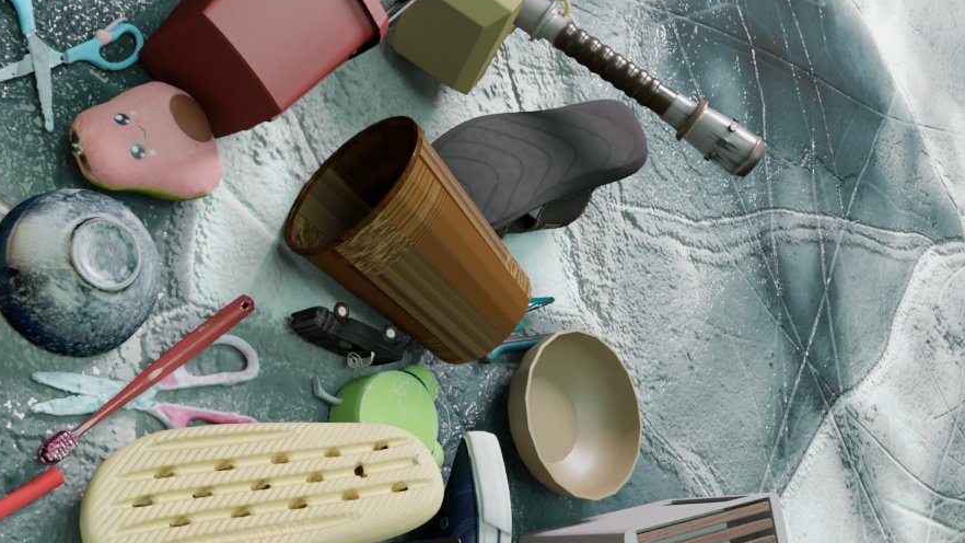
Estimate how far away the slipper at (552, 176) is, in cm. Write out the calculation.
Edge pixels: (446, 165), (646, 136)
Actual size across the view ≈ 18.5 cm
Size in pixels = sqrt((646 - 446)^2 + (165 - 136)^2) = 202 px
Focal length ≈ 1000 px
Distance = focal length * actual size / size in pixels = 1000 * 18.5 / 202 = 91.6 cm
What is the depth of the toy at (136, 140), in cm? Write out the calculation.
Edge pixels: (68, 140), (216, 140)
Actual size across the view ≈ 10.3 cm
Size in pixels = 216 - 68 = 148 px
Distance = focal length * actual size / size in pixels = 1000 * 10.3 / 148 = 69.6 cm
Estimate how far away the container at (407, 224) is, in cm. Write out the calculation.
Edge pixels: (326, 158), (507, 339)
Actual size across the view ≈ 20.1 cm
Size in pixels = sqrt((507 - 326)^2 + (339 - 158)^2) = 256 px
Distance = focal length * actual size / size in pixels = 1000 * 20.1 / 256 = 78.5 cm
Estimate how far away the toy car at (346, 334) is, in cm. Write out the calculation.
Edge pixels: (297, 311), (400, 359)
Actual size across the view ≈ 8.9 cm
Size in pixels = sqrt((400 - 297)^2 + (359 - 311)^2) = 114 px
Distance = focal length * actual size / size in pixels = 1000 * 8.9 / 114 = 78.1 cm
